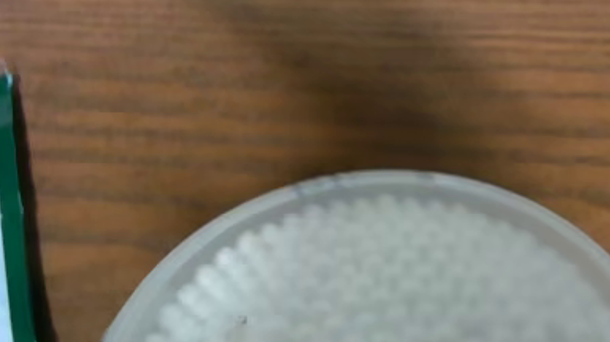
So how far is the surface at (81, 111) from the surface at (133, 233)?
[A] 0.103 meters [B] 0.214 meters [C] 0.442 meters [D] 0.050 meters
[D]

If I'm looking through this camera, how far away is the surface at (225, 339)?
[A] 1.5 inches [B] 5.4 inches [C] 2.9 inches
[C]

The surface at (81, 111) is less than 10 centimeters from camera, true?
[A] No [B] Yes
[A]

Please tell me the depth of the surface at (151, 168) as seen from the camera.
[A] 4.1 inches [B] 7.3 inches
[B]

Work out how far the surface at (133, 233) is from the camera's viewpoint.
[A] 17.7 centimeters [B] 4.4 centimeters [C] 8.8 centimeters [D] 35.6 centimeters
[A]

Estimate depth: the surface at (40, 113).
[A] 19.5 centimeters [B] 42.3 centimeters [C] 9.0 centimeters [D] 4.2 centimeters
[A]

